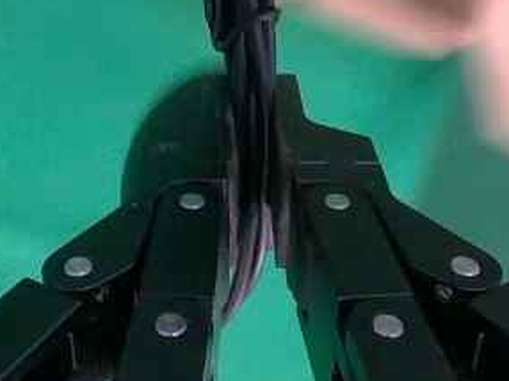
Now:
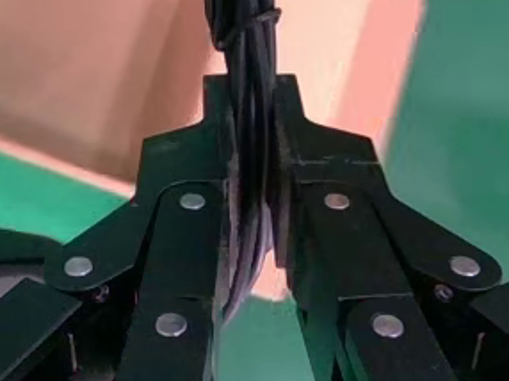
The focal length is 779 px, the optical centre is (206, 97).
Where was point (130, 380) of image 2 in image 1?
on the gripper
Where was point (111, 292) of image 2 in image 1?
on the gripper
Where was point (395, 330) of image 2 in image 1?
on the gripper
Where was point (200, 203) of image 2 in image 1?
on the gripper
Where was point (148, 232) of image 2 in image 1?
on the gripper
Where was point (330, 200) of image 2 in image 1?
on the gripper
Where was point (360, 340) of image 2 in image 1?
on the gripper
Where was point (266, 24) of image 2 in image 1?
on the gripper
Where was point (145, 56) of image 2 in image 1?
out of view
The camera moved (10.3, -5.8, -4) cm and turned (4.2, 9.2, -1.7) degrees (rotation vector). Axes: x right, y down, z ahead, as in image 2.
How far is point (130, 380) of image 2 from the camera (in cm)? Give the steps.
In image 1: it moves with the camera, so can't triangulate
Depth by eye: about 8.1 cm
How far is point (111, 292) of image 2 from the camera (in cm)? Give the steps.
In image 1: it moves with the camera, so can't triangulate
Depth by eye: about 10.1 cm
